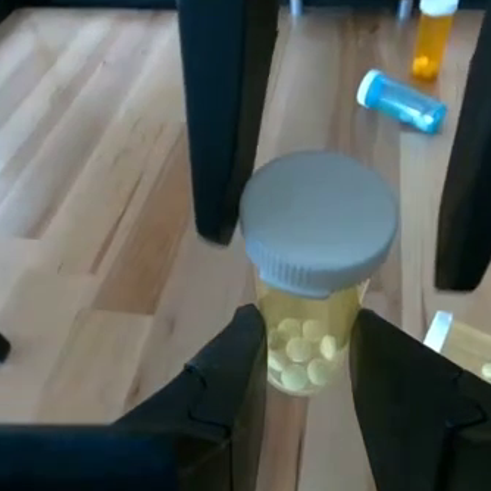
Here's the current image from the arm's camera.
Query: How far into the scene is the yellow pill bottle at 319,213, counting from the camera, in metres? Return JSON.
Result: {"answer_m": 0.082}
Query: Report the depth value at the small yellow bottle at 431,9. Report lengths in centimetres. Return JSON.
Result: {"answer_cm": 34.9}
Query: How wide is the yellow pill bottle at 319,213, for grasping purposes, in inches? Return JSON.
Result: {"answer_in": 0.9}
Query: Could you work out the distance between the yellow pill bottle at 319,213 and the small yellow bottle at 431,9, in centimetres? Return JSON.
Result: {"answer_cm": 33.6}
